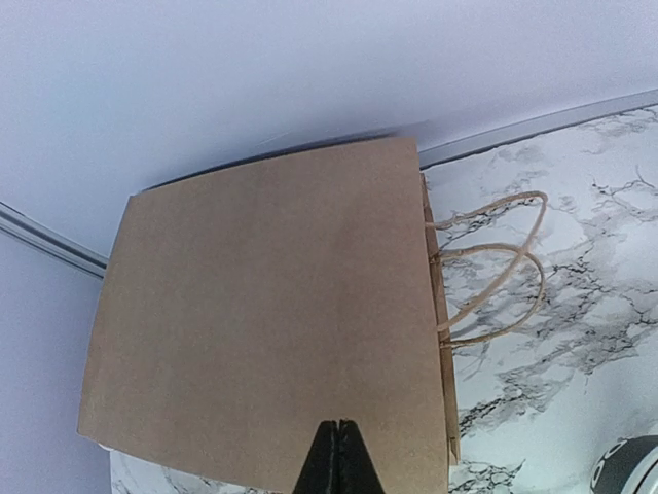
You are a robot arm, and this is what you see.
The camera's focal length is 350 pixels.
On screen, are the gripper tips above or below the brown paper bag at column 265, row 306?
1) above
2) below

2)

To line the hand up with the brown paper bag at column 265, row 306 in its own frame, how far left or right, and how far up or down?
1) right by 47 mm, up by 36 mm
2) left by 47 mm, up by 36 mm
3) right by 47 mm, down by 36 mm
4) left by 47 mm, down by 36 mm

4)

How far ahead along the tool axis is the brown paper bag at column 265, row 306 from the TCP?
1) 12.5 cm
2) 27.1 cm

1)

